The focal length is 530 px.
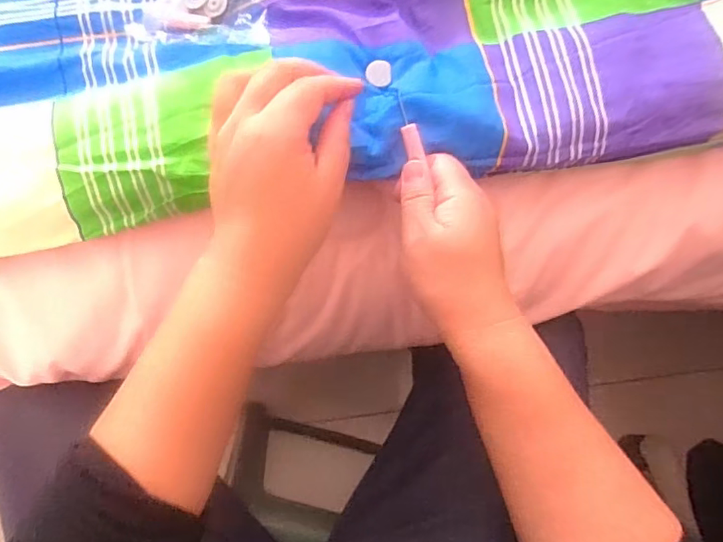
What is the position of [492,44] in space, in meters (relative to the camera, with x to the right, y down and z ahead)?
(0.092, -0.164, 0.406)

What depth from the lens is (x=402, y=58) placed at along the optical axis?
1.262 feet

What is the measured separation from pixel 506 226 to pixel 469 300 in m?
0.12

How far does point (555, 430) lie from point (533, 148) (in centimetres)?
18.7

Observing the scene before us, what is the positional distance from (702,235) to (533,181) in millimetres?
140

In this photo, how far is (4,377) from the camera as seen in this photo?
409mm

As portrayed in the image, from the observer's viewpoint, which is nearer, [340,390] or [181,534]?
[181,534]

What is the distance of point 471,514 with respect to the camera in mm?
449

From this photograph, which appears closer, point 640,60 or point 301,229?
point 301,229

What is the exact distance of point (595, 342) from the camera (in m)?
1.06

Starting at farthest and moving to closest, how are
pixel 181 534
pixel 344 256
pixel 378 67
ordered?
pixel 344 256
pixel 378 67
pixel 181 534

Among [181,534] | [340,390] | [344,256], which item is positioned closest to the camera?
[181,534]

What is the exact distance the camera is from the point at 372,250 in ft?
1.41

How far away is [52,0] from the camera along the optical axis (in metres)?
0.38

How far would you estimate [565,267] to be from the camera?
0.45 meters

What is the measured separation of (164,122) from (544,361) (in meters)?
0.29

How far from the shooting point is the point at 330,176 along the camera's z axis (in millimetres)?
308

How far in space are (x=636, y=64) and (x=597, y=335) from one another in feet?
2.44

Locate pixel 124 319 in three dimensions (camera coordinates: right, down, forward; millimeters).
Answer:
(-193, 39, 408)

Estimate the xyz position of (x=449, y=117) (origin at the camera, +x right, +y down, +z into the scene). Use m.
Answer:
(0.056, -0.101, 0.365)

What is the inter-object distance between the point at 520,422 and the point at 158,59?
1.123 feet

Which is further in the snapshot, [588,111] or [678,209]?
[678,209]

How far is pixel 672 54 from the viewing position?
1.326 feet
